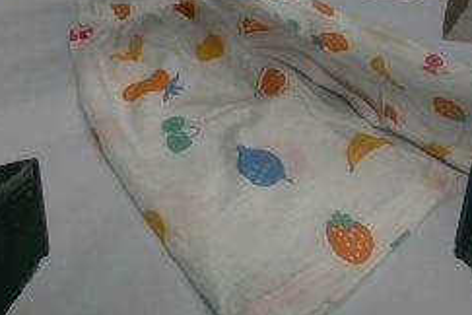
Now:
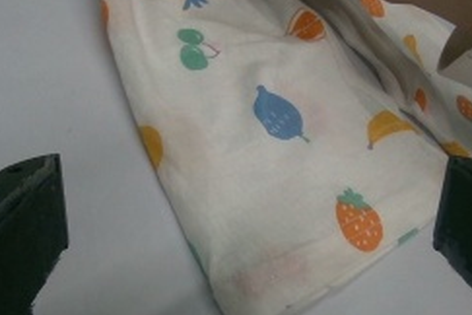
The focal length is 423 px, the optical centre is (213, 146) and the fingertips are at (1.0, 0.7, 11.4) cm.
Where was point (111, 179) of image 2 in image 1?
[128, 260]
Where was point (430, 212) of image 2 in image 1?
[419, 213]
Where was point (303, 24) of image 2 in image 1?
[268, 80]
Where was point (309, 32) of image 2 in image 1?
[274, 86]
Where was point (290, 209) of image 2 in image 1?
[283, 243]
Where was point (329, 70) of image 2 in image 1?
[300, 114]
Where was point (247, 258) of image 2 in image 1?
[249, 294]
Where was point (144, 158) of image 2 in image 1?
[153, 236]
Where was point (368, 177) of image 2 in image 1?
[353, 197]
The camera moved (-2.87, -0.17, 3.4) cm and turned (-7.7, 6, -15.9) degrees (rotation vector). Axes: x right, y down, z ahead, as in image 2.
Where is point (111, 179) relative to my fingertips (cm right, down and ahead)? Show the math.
In image 1: (128, 260)
Lens distortion: small
Corrected for the turn = (128, 260) rotated by (7.7, -6, 15.9) degrees = (63, 170)
Disparity in x = 63 - 111 = -48 px
Pixels from centre = 63 - 213 = -150 px
Depth = (focal length * move right - pixels from centre * move ahead) / disparity = (423 * (-2.87) - (-150) * 3.4) / (-48) = (-1214.01 - (-510)) / (-48) = -704.01 / (-48) = 14.7 cm
Right of the camera = (x - centre x) * depth / focal length = (111 - 213) * 14.7 / 423 = -3.5 cm
Down from the camera = (y - centre y) * depth / focal length = (179 - 146) * 14.7 / 423 = 1.1 cm
From the fingertips = (right, down, depth) - fingertips = (-3.5, 1.1, 14.7) - (1.0, 0.7, 11.4) = (-4.5, 0.4, 3.3) cm
If I closed now, would that point be between the fingertips? no
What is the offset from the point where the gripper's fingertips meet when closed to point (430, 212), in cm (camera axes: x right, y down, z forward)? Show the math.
In image 1: (419, 213)
Lens distortion: small
Corrected for the turn = (419, 213) rotated by (7.7, -6, 15.9) degrees = (347, 199)
Disparity in x = 347 - 430 = -83 px
Pixels from centre = 347 - 213 = 134 px
Depth = (focal length * move right - pixels from centre * move ahead) / disparity = (423 * (-2.87) - 134 * 3.4) / (-83) = (-1214.01 - 455.6) / (-83) = -1669.61 / (-83) = 20.1 cm
Right of the camera = (x - centre x) * depth / focal length = (430 - 213) * 20.1 / 423 = 10.3 cm
Down from the camera = (y - centre y) * depth / focal length = (212 - 146) * 20.1 / 423 = 3.1 cm
From the fingertips = (right, down, depth) - fingertips = (10.3, 3.1, 20.1) - (1.0, 0.7, 11.4) = (9.3, 2.4, 8.7) cm
If I closed now, would that point be between the fingertips? no
